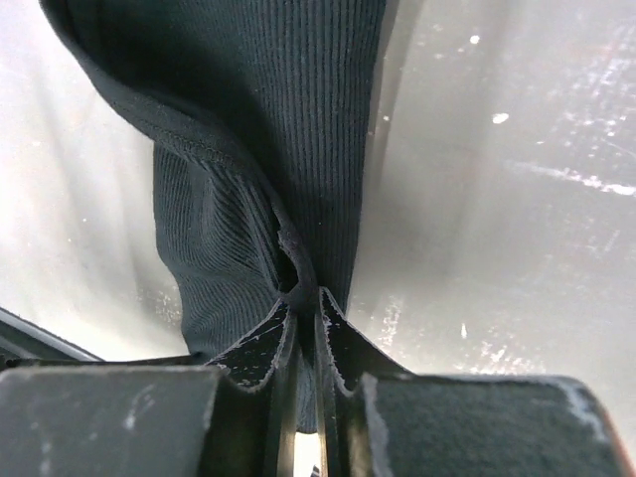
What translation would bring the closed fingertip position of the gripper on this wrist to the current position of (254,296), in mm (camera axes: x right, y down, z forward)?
(-23, 3, 15)

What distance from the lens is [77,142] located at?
0.17m

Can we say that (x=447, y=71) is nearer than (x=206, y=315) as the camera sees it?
Yes

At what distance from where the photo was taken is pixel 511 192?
10.9cm

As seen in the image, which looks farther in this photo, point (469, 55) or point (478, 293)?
point (478, 293)

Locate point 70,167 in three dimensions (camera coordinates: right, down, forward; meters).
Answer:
(-0.116, -0.035, 0.180)

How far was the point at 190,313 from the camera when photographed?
0.610ft

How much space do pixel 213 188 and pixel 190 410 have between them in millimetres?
115

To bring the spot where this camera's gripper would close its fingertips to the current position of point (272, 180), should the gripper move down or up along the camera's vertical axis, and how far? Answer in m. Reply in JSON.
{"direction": "up", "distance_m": 0.041}

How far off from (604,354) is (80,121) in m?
0.21

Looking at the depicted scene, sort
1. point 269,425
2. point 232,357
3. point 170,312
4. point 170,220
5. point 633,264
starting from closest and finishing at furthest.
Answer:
1. point 269,425
2. point 232,357
3. point 633,264
4. point 170,220
5. point 170,312

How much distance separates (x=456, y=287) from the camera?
12.9 centimetres

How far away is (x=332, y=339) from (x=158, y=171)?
0.10 metres

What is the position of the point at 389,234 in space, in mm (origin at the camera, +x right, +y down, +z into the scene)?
(24, -3, 130)

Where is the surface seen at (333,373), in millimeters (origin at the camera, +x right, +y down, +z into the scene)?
(3, 24, 72)

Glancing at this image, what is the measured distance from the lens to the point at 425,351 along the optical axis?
0.15 m

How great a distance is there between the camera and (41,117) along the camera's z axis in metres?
0.17

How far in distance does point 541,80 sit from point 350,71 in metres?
0.05

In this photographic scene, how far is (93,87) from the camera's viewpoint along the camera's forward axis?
15.3 centimetres

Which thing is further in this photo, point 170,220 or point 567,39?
point 170,220

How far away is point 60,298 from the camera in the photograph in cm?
23.9

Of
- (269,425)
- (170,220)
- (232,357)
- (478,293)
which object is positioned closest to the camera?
(269,425)

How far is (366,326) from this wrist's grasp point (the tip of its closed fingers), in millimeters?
26

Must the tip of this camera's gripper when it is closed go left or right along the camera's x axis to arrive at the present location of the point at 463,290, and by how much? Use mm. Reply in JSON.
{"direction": "right", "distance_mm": 52}

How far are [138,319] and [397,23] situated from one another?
0.19m

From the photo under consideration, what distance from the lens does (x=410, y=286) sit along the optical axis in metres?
0.14

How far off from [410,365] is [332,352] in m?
0.08
